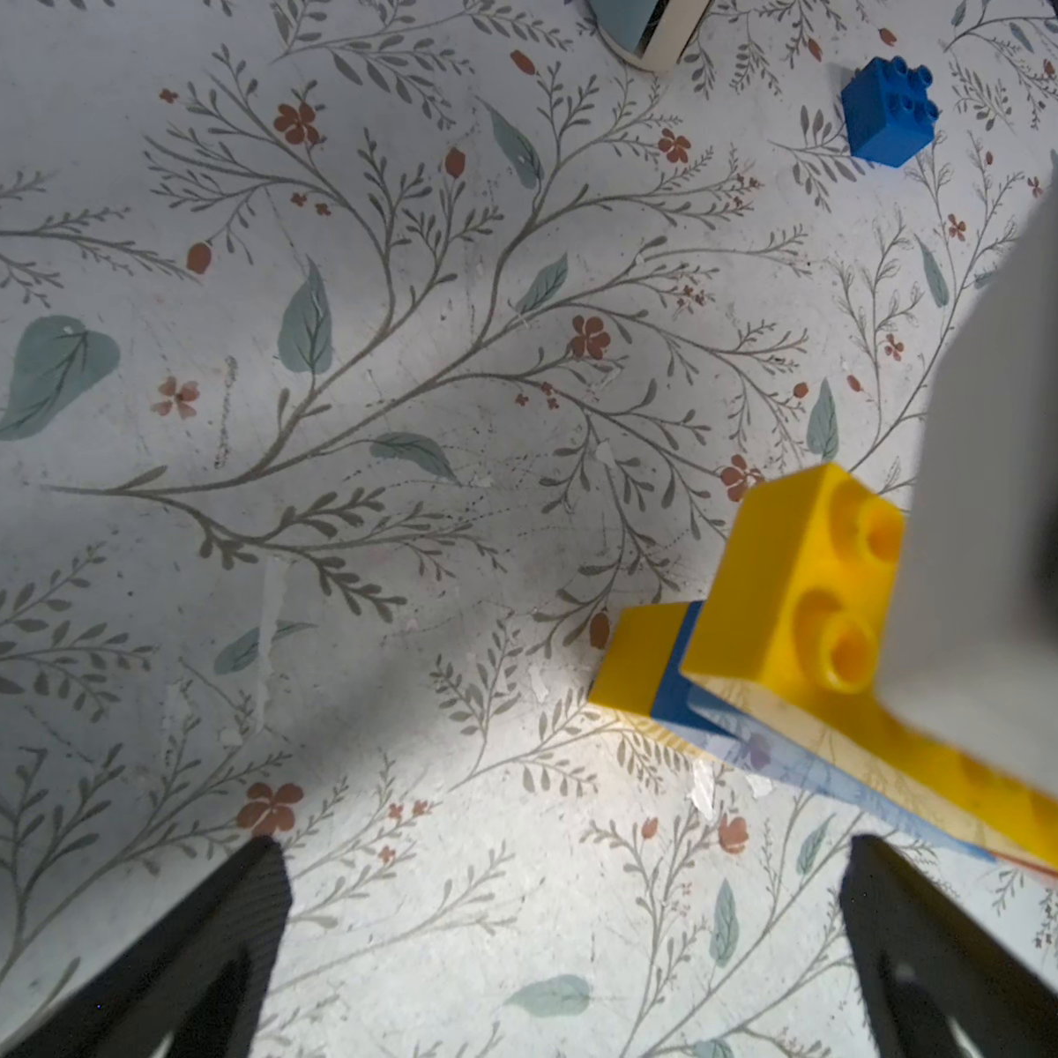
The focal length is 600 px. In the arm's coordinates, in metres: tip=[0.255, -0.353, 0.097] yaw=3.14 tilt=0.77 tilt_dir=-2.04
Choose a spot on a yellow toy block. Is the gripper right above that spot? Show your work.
Yellow toy block: pixel (781, 651)
Spot straight below the gripper: (445, 776)
Error right in the picture ~ 0.015 m
Error up in the picture ~ 0.031 m
Picture right, in the arm's axes = (cos(yaw), sin(yaw)) = (cos(3.14), sin(3.14)) = (-1.000, 0.002)
Picture up, in the arm's axes = (-sin(yaw), cos(yaw)) = (-0.002, -1.000)
Move = error right * picture right + error up * picture up = 0.015 * (-1.000, 0.002) + 0.031 * (-0.002, -1.000) = (-0.015, -0.031) m
Target = tip + move = (0.255, -0.353) + (-0.015, -0.031) = (0.240, -0.384) m
Length of the move = sqrt((-0.015)**2 + (-0.031)**2) = 0.034 m
Lined up (within 0.02 m)? 0.034 >= 0.02, so no
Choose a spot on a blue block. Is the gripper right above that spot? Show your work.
Blue block: pixel (887, 108)
Spot straight below the gripper: (445, 776)
Error right in the picture ~ 0.180 m
Error up in the picture ~ 0.251 m
Picture right, in the arm's axes = (cos(yaw), sin(yaw)) = (cos(3.14), sin(3.14)) = (-1.000, 0.002)
Picture up, in the arm's axes = (-sin(yaw), cos(yaw)) = (-0.002, -1.000)
Move = error right * picture right + error up * picture up = 0.180 * (-1.000, 0.002) + 0.251 * (-0.002, -1.000) = (-0.181, -0.251) m
Target = tip + move = (0.255, -0.353) + (-0.181, -0.251) = (0.074, -0.604) m
Length of the move = sqrt((-0.181)**2 + (-0.251)**2) = 0.309 m
Lined up (within 0.02 m)? 0.309 >= 0.02, so no
